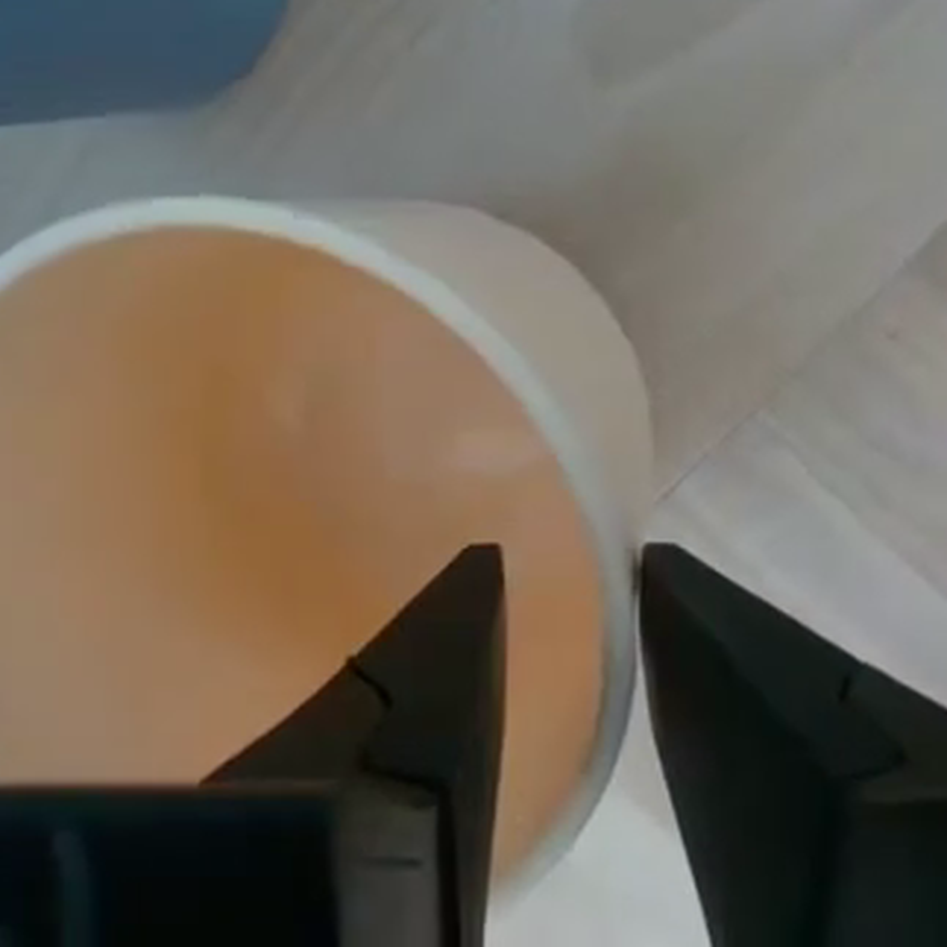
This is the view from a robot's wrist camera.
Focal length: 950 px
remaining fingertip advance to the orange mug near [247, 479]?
Approx. 5.7 centimeters.
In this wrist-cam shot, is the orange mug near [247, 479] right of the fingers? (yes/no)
No.
